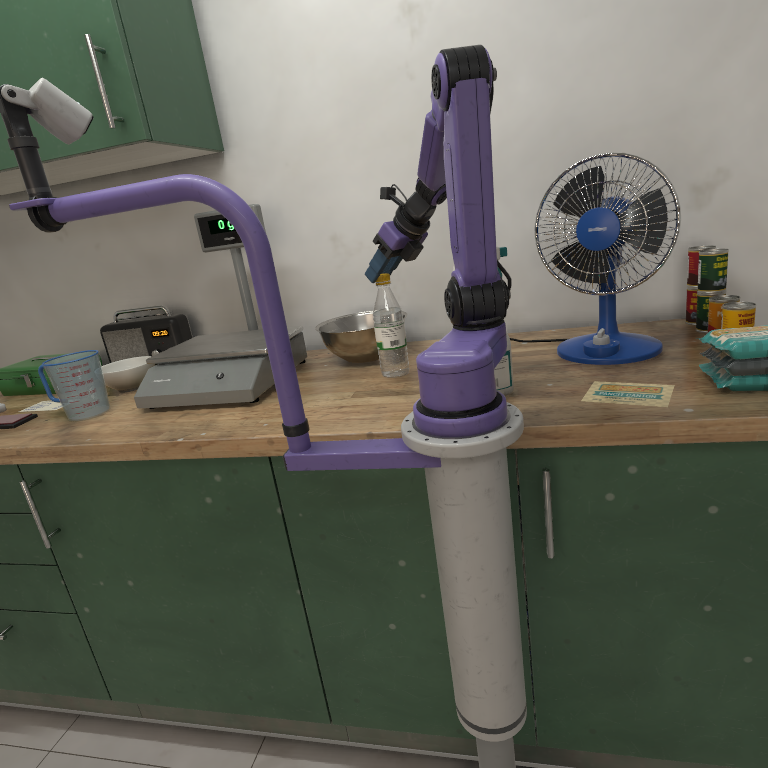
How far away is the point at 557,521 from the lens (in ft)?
3.034

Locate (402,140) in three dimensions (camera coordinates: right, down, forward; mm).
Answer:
(46, -609, 1312)

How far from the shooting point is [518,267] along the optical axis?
4.437 ft

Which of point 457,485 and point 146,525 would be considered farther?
point 146,525

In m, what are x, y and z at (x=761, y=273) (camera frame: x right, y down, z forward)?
(0.891, -0.261, 1.238)

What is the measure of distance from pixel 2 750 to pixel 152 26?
191.9cm

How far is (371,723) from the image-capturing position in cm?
119.8

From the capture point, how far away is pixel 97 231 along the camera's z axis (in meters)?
1.582

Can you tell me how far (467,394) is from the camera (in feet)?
2.149

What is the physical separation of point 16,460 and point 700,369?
1.379 meters

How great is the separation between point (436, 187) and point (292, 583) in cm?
83.7

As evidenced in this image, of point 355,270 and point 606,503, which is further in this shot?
point 355,270

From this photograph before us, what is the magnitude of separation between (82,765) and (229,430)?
1.111 m

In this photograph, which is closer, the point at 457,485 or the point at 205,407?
the point at 457,485

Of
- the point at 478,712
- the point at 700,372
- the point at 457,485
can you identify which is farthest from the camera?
the point at 700,372

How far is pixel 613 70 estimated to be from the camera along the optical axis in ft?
3.835

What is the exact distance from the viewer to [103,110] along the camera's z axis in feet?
3.651

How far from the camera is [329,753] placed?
4.334 ft

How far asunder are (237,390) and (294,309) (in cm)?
46.9

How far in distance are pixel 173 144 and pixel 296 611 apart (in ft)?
3.572

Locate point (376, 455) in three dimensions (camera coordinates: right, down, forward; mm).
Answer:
(-10, 96, 707)

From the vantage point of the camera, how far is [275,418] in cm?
103.8

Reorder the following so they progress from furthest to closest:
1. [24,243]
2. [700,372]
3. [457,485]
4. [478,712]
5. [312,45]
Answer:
1. [24,243]
2. [312,45]
3. [700,372]
4. [478,712]
5. [457,485]
